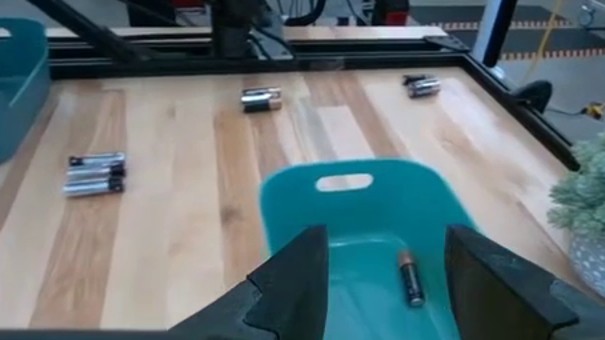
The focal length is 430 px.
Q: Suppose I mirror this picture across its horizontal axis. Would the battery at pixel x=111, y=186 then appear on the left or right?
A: left
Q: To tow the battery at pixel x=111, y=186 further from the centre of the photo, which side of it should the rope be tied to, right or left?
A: left
